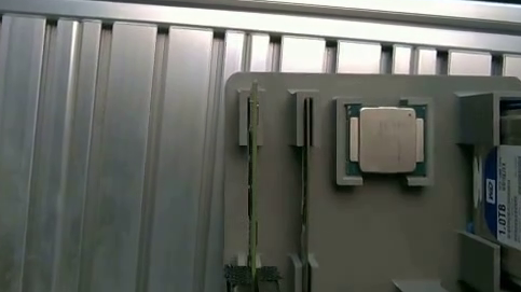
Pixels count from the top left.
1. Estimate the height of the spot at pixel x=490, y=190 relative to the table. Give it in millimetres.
about 36 millimetres
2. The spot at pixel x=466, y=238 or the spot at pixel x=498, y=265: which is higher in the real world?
the spot at pixel x=498, y=265
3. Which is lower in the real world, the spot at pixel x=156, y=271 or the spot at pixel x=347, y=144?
the spot at pixel x=156, y=271
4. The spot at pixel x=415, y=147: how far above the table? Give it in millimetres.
about 24 millimetres
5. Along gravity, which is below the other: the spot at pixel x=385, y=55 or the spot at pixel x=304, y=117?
the spot at pixel x=385, y=55
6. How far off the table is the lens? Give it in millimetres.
about 299 millimetres
